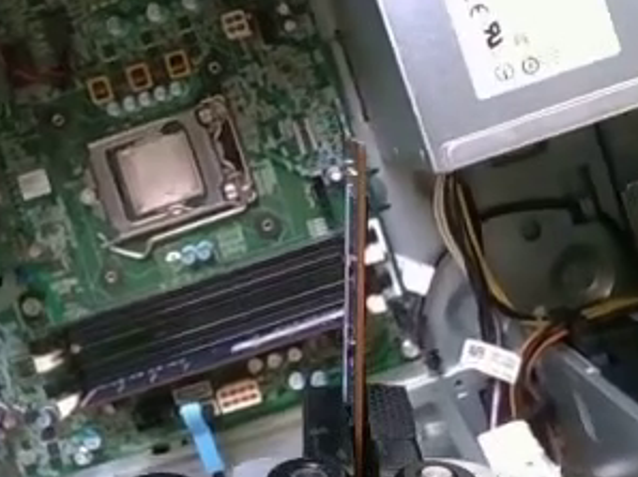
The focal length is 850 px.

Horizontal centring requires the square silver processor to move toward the right.
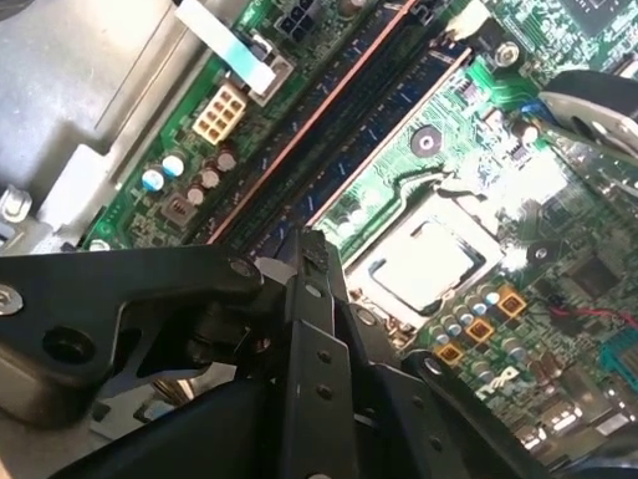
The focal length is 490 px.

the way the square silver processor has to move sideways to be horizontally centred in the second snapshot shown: left.
